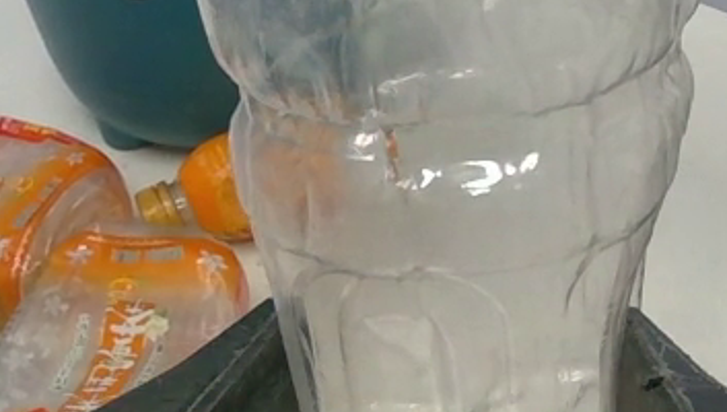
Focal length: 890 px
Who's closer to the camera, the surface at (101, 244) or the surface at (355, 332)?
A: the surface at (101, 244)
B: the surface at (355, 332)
B
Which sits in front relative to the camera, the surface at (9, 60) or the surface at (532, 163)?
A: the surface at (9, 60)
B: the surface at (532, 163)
B
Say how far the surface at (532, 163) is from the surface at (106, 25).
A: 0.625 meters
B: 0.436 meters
B
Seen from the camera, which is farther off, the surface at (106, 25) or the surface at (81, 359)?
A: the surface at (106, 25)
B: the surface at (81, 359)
A
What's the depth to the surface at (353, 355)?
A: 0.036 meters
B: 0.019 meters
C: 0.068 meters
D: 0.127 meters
D
